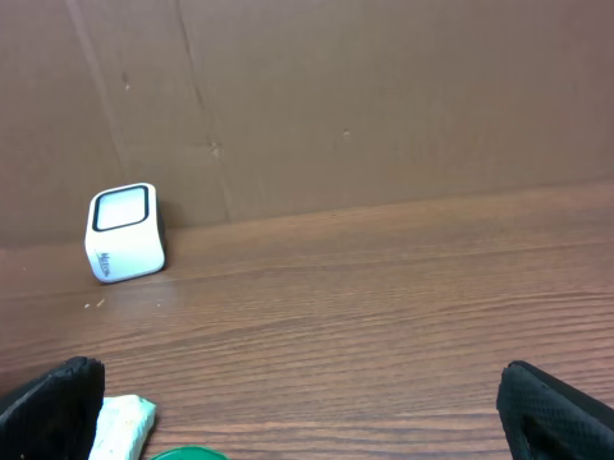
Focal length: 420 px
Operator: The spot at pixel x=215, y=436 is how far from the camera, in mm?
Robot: 301mm, roughly.
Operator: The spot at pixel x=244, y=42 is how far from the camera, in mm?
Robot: 539mm, roughly.
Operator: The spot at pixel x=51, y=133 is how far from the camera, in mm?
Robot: 608mm, roughly.
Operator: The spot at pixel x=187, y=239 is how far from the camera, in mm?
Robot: 619mm, roughly.
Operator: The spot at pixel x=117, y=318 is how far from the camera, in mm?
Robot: 455mm, roughly.
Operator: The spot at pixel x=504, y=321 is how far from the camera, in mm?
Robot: 366mm, roughly.
